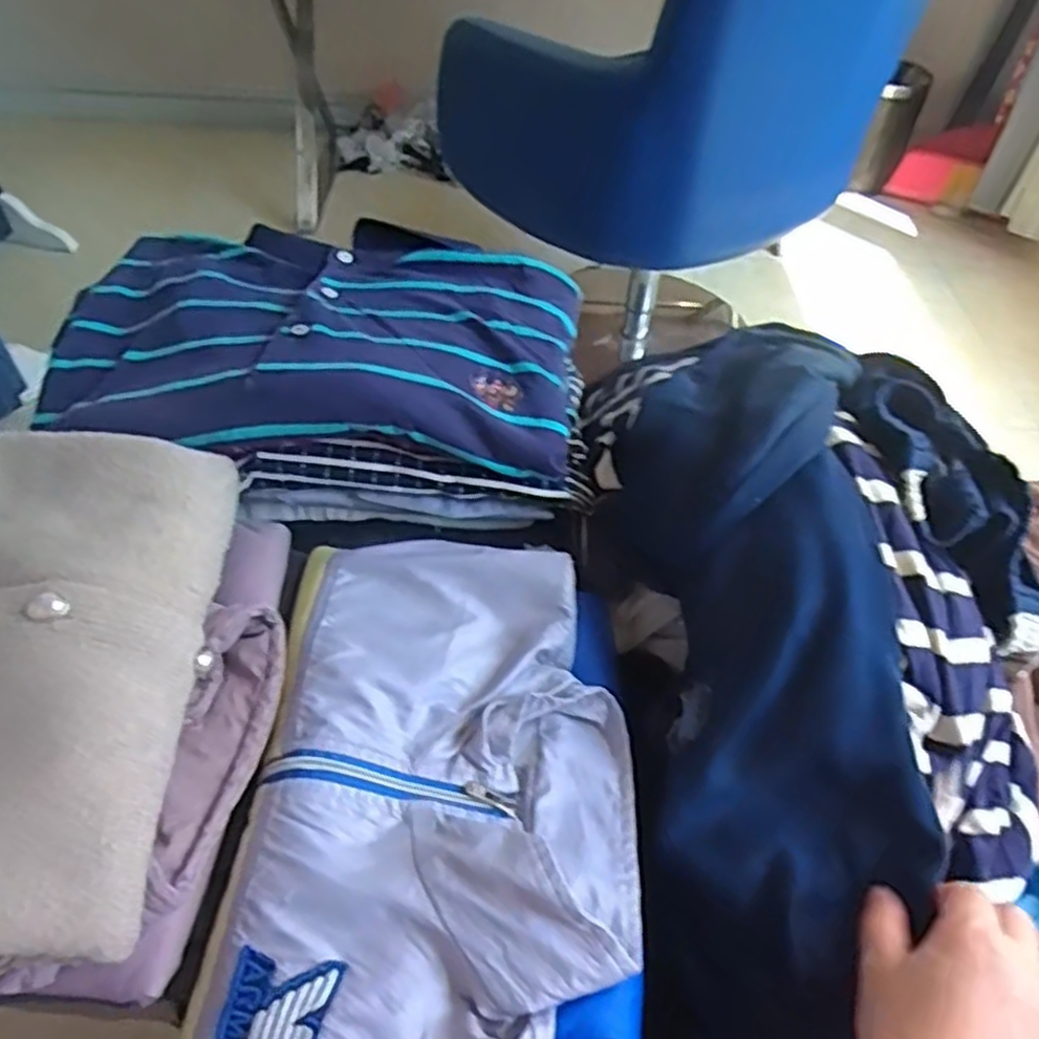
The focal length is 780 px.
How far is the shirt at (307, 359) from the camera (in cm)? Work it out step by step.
Edges: (61, 325), (579, 390)
True size ≈ 35.6 cm
Apparent size = √((579 - 61)² + (390 - 325)²) = 522 px
Depth = focal length · true size / apparent size = 780 · 35.6 / 522 = 53.2 cm
